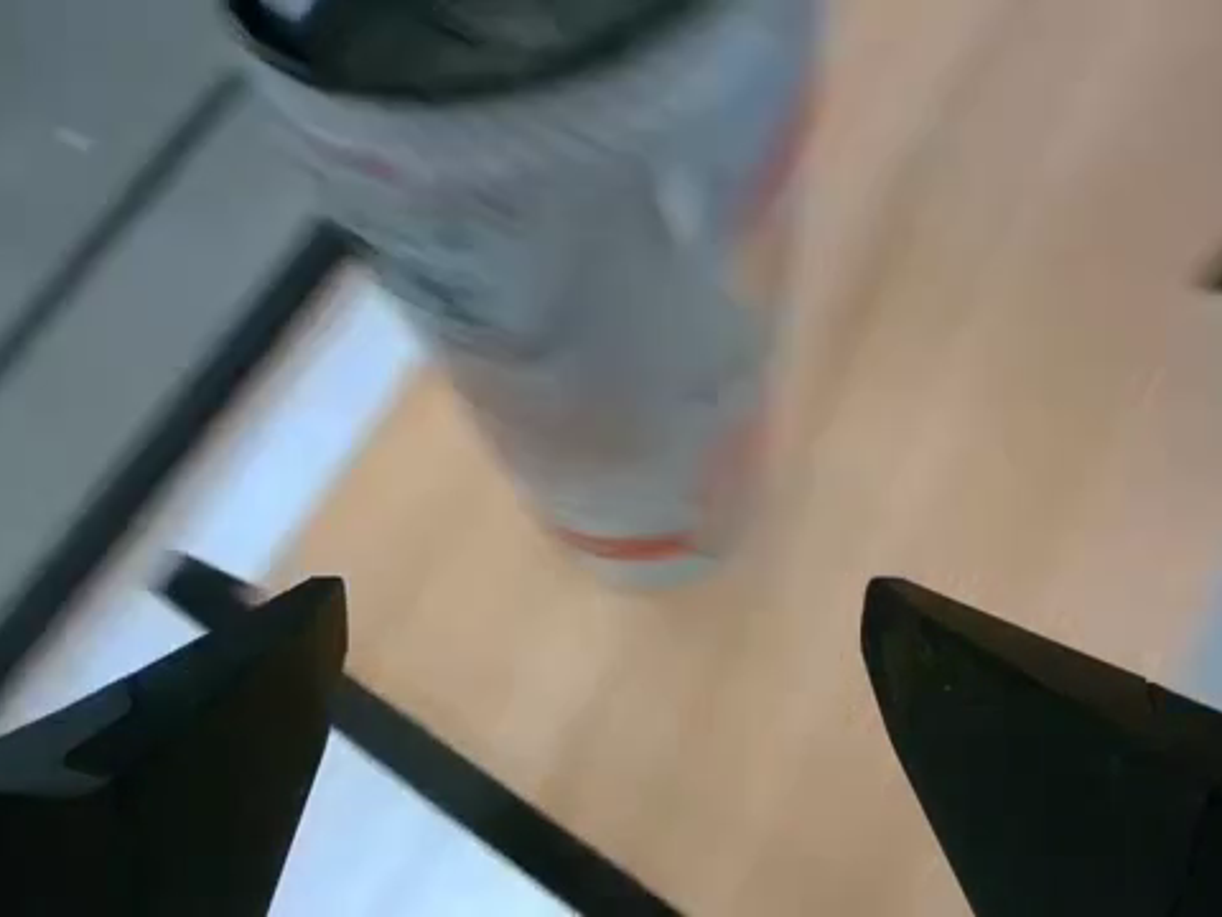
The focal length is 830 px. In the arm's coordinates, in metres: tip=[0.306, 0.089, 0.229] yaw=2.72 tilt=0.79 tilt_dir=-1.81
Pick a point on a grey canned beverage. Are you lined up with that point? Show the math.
Grey canned beverage: pixel (551, 156)
Where the gripper would land if lowered vertically: (636, 703)
Error right in the image ~ 0.003 m
Error up in the image ~ 0.025 m
Image right, in the arm's axes = (cos(yaw), sin(yaw)) = (cos(2.72), sin(2.72)) = (-0.912, 0.409)
Image up, in the arm's axes = (-sin(yaw), cos(yaw)) = (-0.409, -0.912)
Move = error right * image right + error up * image up = 0.003 * (-0.912, 0.409) + 0.025 * (-0.409, -0.912) = (-0.013, -0.022) m
Goal = tip + move = (0.306, 0.089) + (-0.013, -0.022) = (0.293, 0.067) m
Distance to move = sqrt((-0.013)**2 + (-0.022)**2) = 0.026 m
Lined up (within 0.02 m)? 0.026 >= 0.02, so no
